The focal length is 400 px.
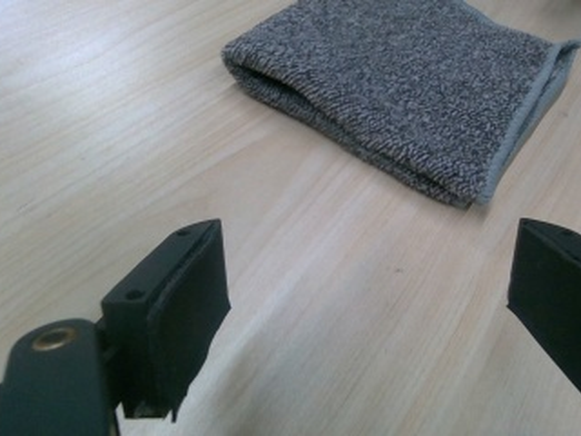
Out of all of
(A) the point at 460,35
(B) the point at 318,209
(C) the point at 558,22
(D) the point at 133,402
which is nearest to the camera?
(D) the point at 133,402

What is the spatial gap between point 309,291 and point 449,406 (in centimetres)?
6.0

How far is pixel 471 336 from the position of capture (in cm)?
13.6

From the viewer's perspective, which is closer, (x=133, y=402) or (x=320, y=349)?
(x=133, y=402)

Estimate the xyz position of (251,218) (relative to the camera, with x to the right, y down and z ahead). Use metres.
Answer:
(-0.015, 0.000, 0.162)

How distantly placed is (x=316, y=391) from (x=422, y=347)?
40mm

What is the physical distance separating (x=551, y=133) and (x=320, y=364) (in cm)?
17.3

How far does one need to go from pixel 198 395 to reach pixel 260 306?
0.034 m

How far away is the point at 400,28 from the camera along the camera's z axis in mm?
211

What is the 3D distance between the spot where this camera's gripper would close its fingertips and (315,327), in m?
0.042

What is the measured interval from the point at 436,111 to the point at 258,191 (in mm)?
91

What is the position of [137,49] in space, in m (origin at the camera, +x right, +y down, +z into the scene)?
(-0.082, -0.091, 0.221)

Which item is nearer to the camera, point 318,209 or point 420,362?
point 420,362

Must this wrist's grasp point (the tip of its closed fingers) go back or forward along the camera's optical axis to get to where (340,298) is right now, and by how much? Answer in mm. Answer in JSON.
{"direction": "forward", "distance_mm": 32}

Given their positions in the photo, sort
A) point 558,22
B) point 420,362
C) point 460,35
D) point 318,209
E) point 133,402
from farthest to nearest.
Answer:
point 558,22, point 460,35, point 318,209, point 420,362, point 133,402

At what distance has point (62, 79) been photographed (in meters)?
0.204

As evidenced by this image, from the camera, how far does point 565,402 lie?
0.407 ft

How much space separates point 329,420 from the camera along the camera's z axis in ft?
0.398

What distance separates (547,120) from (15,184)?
25.7cm

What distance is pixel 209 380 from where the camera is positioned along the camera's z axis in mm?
128

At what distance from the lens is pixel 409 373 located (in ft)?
0.424

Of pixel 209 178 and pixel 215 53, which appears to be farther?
pixel 215 53

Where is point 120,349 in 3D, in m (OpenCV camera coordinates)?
(-0.028, 0.022, 0.068)

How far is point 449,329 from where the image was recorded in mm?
138

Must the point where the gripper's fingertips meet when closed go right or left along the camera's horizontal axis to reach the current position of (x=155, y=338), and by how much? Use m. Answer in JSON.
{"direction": "left", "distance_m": 0.043}

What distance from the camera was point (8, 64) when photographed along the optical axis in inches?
8.21

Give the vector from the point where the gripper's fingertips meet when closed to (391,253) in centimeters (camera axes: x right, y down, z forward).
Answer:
(2.0, 0.7, 4.3)
